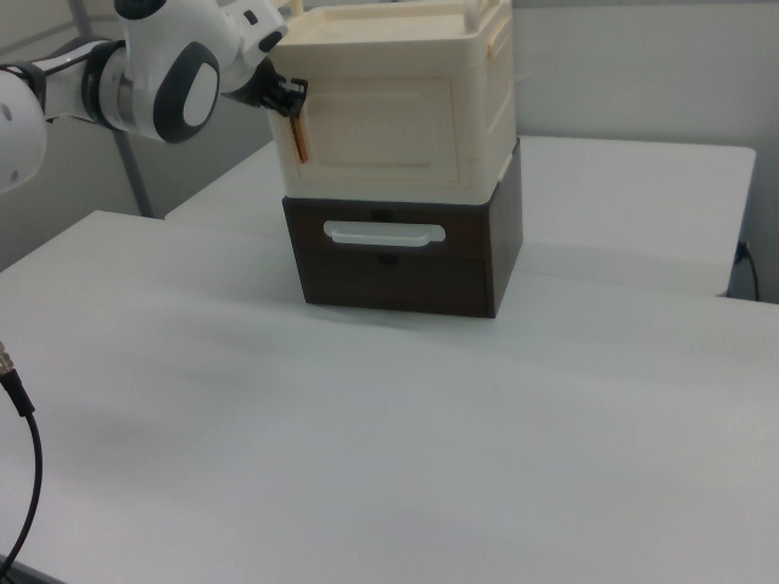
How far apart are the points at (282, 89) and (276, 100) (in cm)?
3.4
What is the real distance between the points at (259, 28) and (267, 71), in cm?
7.2
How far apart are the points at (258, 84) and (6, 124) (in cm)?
39.8
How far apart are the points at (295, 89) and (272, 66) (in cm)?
4.6
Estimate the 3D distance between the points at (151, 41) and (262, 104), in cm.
27.7
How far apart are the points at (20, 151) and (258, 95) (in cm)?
40.0
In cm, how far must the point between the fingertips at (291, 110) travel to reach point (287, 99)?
5.3
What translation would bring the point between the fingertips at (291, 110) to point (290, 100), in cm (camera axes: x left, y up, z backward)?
-0.6, 0.0, 5.7
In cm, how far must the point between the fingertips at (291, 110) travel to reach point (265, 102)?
6.5
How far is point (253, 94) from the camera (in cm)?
96.6
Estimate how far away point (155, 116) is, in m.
0.803
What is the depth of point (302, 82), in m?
1.007
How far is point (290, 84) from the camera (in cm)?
100.4
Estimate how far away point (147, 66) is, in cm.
79.0
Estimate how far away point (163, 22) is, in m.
0.773
